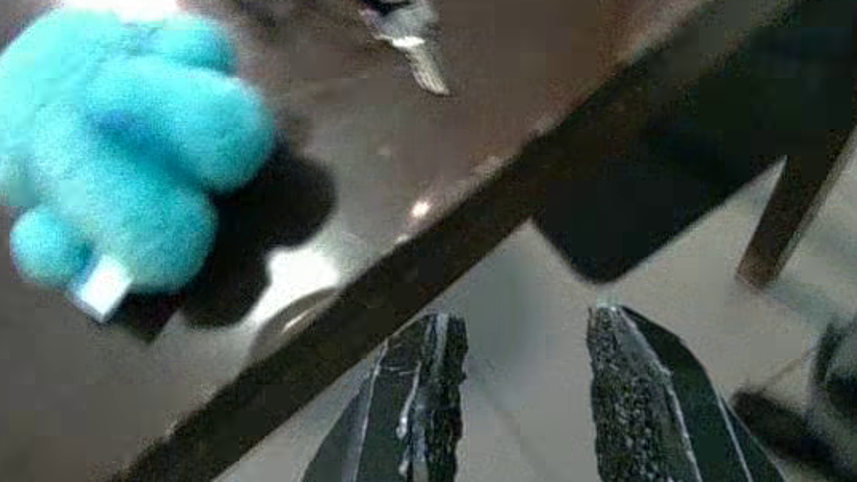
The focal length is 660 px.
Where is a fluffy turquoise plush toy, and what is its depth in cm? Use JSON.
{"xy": [104, 125], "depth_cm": 16.8}
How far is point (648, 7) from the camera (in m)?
0.201
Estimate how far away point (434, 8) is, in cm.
22.2
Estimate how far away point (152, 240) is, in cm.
16.6
